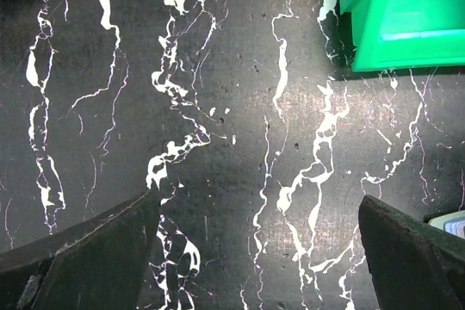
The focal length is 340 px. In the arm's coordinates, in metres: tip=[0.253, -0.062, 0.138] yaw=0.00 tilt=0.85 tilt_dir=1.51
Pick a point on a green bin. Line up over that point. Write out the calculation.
Green bin: at (427, 8)
Where the gripper would land: (251, 178)
Error right in the picture ≈ 0.145 m
Error up in the picture ≈ 0.139 m
Picture right, in the arm's axes = (cos(yaw), sin(yaw)) = (cos(0.00), sin(0.00)) = (1.000, 0.000)
Picture up, in the arm's axes = (-sin(yaw), cos(yaw)) = (0.000, 1.000)
Move = error right · picture right + error up · picture up = 0.145 · (1.000, 0.000) + 0.139 · (0.000, 1.000) = (0.145, 0.139) m
Target = tip + move = (0.253, -0.062) + (0.145, 0.139) = (0.398, 0.077) m
Distance to move = √(0.145² + 0.139²) = 0.201 m
Lined up to begin with (within 0.02 m)? 0.201 ≥ 0.02, so no
